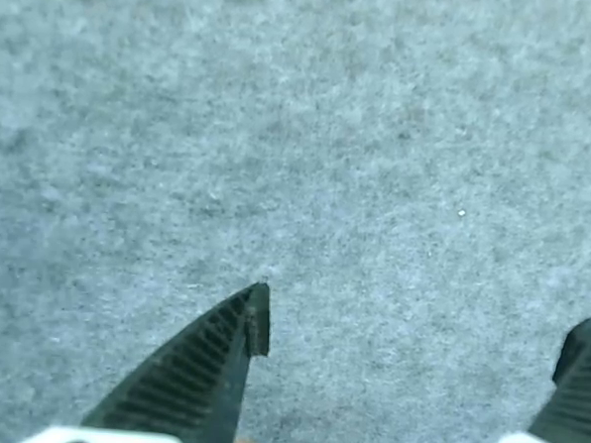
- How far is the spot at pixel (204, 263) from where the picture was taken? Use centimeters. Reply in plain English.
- The spot at pixel (204, 263) is at a depth of 14.8 centimeters.
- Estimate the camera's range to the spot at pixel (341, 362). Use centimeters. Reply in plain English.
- The camera is separated from the spot at pixel (341, 362) by 15.9 centimeters.
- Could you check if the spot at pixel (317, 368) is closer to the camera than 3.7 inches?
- No.
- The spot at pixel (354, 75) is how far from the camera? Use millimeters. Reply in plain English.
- The spot at pixel (354, 75) is at a depth of 140 millimeters.
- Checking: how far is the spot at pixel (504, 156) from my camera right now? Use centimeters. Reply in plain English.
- In camera coordinates, the spot at pixel (504, 156) has a depth of 14.9 centimeters.
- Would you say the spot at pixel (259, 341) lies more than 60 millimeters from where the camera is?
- Yes.
